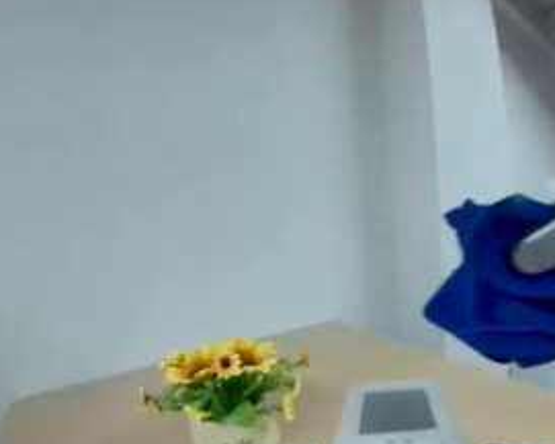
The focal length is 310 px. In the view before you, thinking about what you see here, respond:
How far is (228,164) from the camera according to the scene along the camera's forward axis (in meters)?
0.950

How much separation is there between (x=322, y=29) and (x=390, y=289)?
1.001 m

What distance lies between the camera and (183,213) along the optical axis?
0.893m

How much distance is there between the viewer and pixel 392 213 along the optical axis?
1121mm

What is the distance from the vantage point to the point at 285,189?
3.289 feet

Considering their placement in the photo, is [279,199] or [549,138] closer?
[279,199]

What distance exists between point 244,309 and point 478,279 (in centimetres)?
82.3

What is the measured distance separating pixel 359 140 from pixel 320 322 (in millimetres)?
665

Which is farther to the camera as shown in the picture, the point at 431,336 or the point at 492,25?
the point at 492,25

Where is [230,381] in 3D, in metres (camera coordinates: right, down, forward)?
(-0.067, 0.192, 0.359)

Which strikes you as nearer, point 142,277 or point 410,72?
point 142,277

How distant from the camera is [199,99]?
93.6 centimetres

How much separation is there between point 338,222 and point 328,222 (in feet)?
0.130

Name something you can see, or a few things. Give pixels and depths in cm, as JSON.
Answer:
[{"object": "cloth", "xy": [508, 301], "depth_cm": 14.7}]

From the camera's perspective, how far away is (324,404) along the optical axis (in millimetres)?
464

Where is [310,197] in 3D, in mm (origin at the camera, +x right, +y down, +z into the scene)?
(104, -81, 1027)

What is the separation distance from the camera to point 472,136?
984 millimetres

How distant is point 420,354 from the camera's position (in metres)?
0.583
